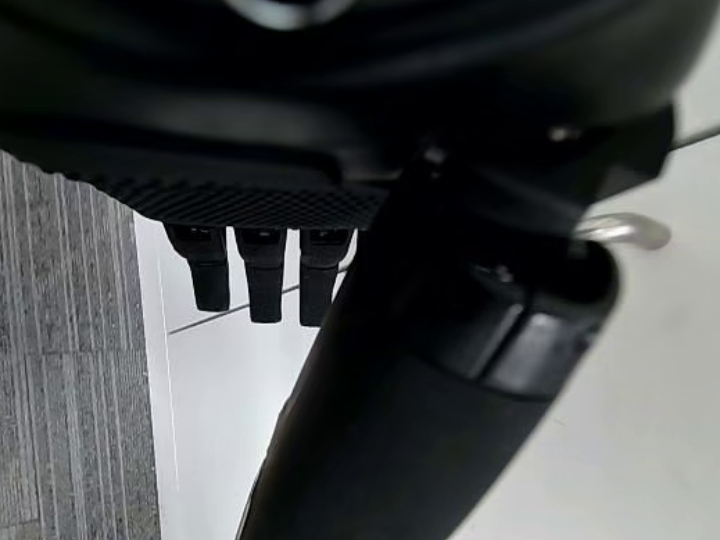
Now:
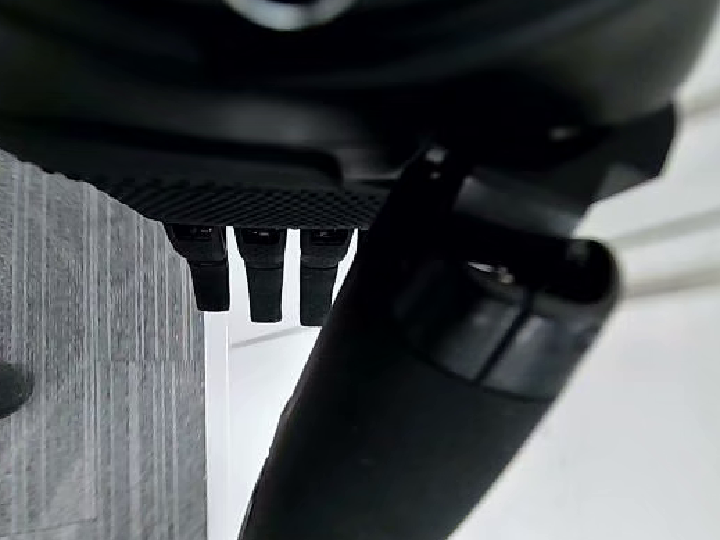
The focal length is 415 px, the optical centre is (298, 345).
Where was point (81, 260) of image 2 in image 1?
[0, 249]
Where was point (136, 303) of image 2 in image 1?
[66, 292]
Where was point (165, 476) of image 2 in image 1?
[111, 470]
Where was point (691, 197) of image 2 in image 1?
hidden
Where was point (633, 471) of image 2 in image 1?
hidden
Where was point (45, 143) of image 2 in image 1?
on the gripper
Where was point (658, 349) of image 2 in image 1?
hidden
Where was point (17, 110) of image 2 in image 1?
on the gripper
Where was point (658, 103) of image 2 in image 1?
on the gripper
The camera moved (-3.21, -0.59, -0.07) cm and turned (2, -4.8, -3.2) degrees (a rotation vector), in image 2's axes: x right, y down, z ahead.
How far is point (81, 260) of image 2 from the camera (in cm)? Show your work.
Same point in image 1: (0, 249)
Lens distortion: small
Without the rotation = (0, 249) rotated by (-2, 4.8, 3.2) degrees = (57, 254)
Disparity in x = 57 - 81 = -24 px
Pixels from centre = 57 - 298 = -241 px
Depth = (focal length × move right - pixels from centre × move ahead) / disparity = (415 × (-3.21) - (-241) × (-0.07)) / (-24) = (-1332.15 - 16.87) / (-24) = -1349.02 / (-24) = 56.2 cm
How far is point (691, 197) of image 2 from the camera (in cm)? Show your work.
Same point in image 1: hidden, so can't triangulate
Estimated depth ≈ 15.2 cm
